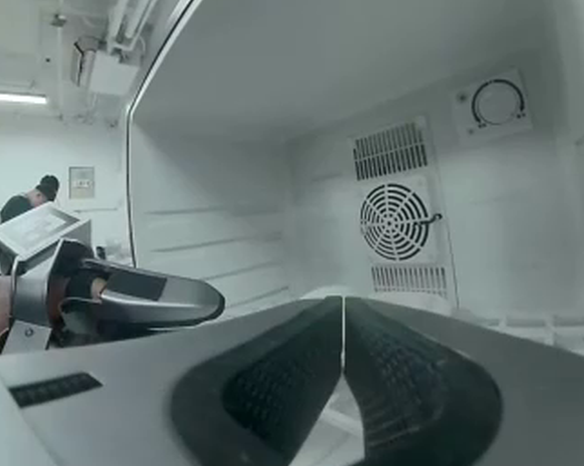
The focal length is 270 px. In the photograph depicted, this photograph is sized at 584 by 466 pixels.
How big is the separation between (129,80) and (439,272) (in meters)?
3.818

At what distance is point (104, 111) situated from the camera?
3.732 metres

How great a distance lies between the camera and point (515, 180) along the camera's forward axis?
0.178m

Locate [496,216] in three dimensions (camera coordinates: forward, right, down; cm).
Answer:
(19.7, 17.3, -0.6)

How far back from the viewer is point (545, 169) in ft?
0.515

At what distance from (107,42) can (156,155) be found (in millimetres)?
3004

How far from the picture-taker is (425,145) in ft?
0.764

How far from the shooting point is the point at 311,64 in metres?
0.188

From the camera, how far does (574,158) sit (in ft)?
0.420

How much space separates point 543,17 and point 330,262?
331 mm

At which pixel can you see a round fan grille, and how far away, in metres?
(401, 223), 0.263 metres

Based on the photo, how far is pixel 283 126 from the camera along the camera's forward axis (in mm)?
326

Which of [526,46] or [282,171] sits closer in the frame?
[526,46]

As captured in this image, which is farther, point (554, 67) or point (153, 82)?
point (153, 82)

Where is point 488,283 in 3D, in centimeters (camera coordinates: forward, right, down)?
(21.3, 17.2, 5.5)

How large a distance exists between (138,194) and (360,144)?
249mm

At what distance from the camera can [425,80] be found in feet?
0.675

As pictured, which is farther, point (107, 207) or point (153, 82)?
point (107, 207)
